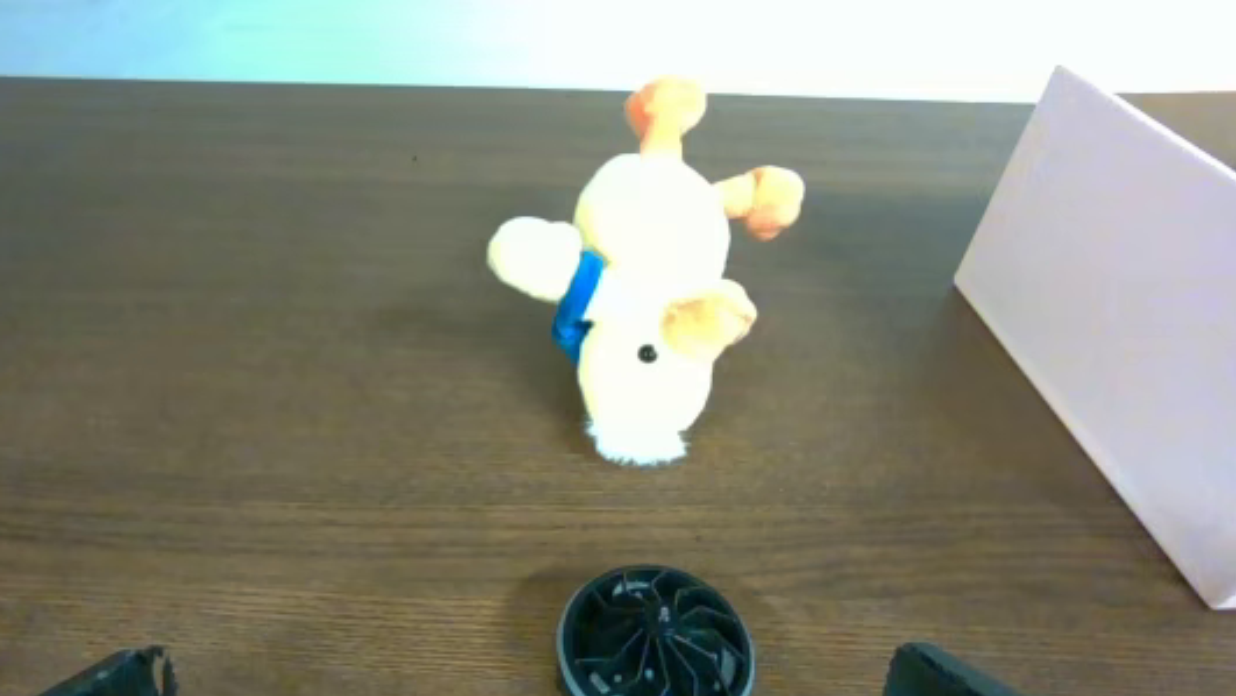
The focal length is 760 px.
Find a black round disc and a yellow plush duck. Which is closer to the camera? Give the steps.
Black round disc: pixel (652, 659), depth ≈ 19.5 cm
Yellow plush duck: pixel (645, 294), depth ≈ 27.0 cm
Compare the depths: 19.5 < 27.0
Closer to the camera: black round disc
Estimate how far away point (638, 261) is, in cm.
27.6
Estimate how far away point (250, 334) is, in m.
0.334
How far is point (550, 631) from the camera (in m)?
0.228
